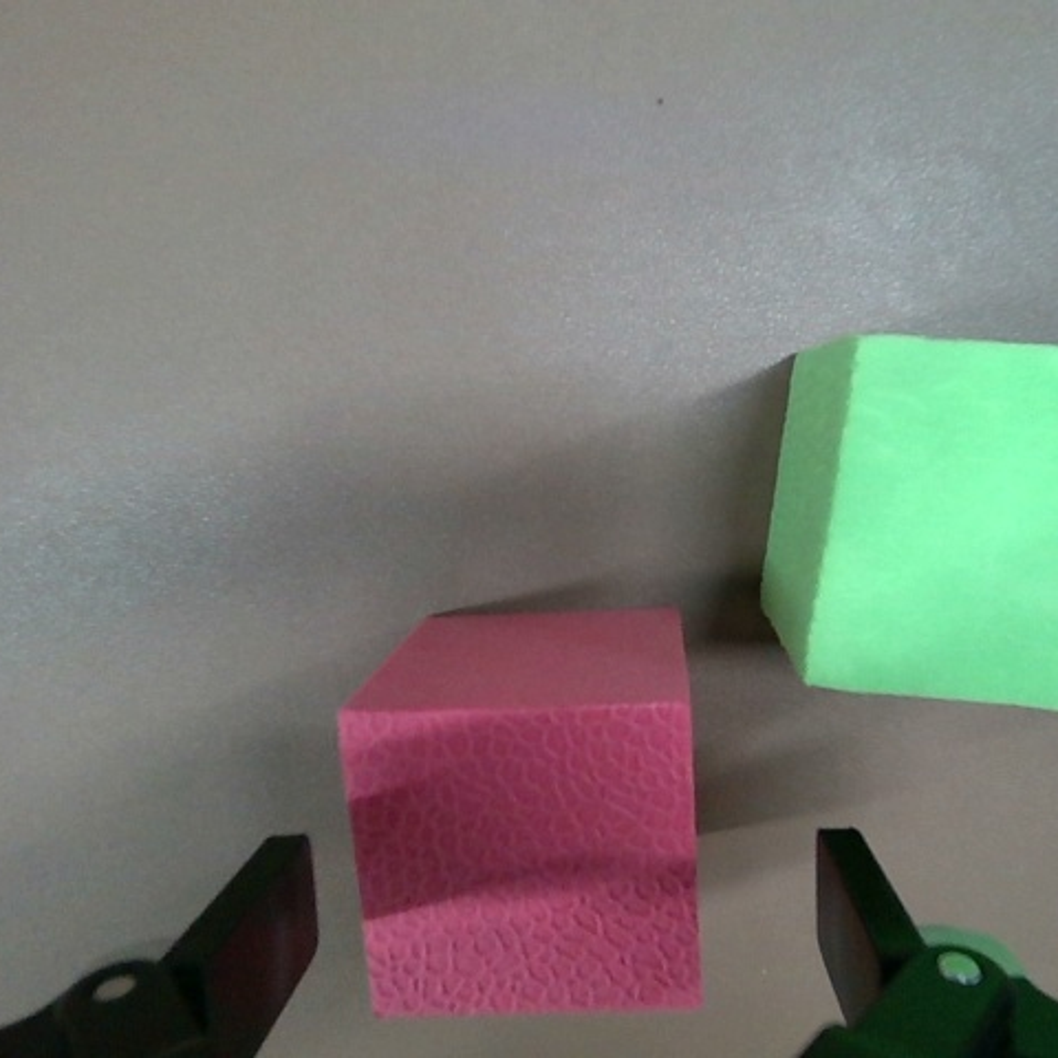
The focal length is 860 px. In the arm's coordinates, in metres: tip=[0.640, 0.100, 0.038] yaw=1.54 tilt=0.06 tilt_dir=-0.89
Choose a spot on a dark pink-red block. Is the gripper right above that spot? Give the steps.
Dark pink-red block: pixel (525, 821)
Spot straight below the gripper: (568, 843)
Offset right in the image: about -0.004 m
Offset up in the image: about 0.016 m
Image right, in the arm's axes = (cos(yaw), sin(yaw)) = (cos(1.54), sin(1.54)) = (0.031, 1.000)
Image up, in the arm's axes = (-sin(yaw), cos(yaw)) = (-1.000, 0.031)
Move = offset right * image right + offset up * image up = -0.004 * (0.031, 1.000) + 0.016 * (-1.000, 0.031) = (-0.016, -0.004) m
Target = tip + move = (0.640, 0.100) + (-0.016, -0.004) = (0.624, 0.096) m
Length of the move = sqrt((-0.016)^2 + (-0.004)^2) = 0.016 m
Lined up (within 0.02 m)? 0.016 < 0.02, so yes
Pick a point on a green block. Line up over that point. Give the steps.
Green block: pixel (995, 523)
Spot straight below the gripper: (568, 843)
Offset right in the image: about 0.072 m
Offset up in the image: about 0.064 m
Image right, in the arm's axes = (cos(yaw), sin(yaw)) = (cos(1.54), sin(1.54)) = (0.031, 1.000)
Image up, in the arm's axes = (-sin(yaw), cos(yaw)) = (-1.000, 0.031)
Move = offset right * image right + offset up * image up = 0.072 * (0.031, 1.000) + 0.064 * (-1.000, 0.031) = (-0.062, 0.074) m
Target = tip + move = (0.640, 0.100) + (-0.062, 0.074) = (0.578, 0.174) m
Length of the move = sqrt((-0.062)^2 + 0.074^2) = 0.097 m
Lined up before the move (within 0.02 m)? 0.097 >= 0.02, so no
